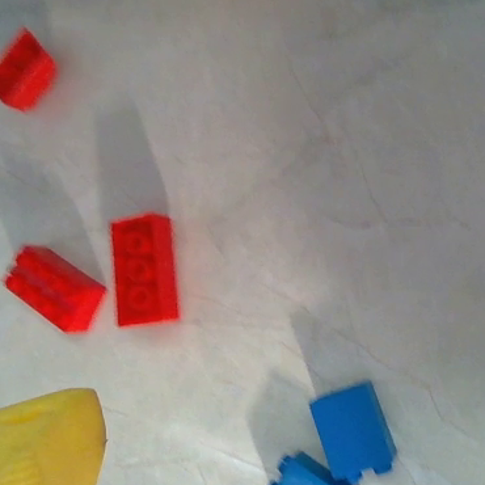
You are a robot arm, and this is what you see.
(1) To make space for a caption beside the blue lego at (351, 427), away from the red lego at (46, 283), should the image be padded on the left or right edge? Return JSON.
Solution: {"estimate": "right"}
(2) Which way in the image should the blue lego at (351, 427) be dragged so it ends up nearer the red lego at (46, 283), left or right? Return JSON.
Solution: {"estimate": "left"}
